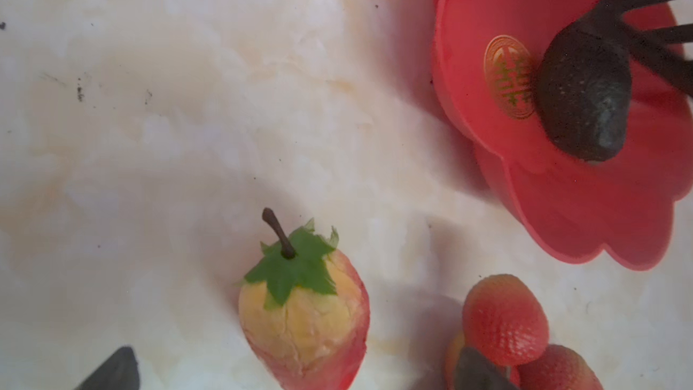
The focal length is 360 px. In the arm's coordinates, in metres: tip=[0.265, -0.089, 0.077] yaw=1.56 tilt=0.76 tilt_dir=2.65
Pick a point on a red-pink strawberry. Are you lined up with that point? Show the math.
Red-pink strawberry: at (304, 320)
Going straight down, the gripper lands at: (246, 331)
Offset right in the image: about 0.017 m
Offset up in the image: about 0.005 m
Image right, in the arm's axes = (cos(yaw), sin(yaw)) = (cos(1.56), sin(1.56)) = (0.011, 1.000)
Image up, in the arm's axes = (-sin(yaw), cos(yaw)) = (-1.000, 0.011)
Move = offset right * image right + offset up * image up = 0.017 * (0.011, 1.000) + 0.005 * (-1.000, 0.011) = (-0.005, 0.017) m
New position = tip + move = (0.265, -0.089) + (-0.005, 0.017) = (0.260, -0.072) m
Length of the move = sqrt((-0.005)^2 + 0.017^2) = 0.018 m
Lined up (within 0.02 m)? 0.018 < 0.02, so yes
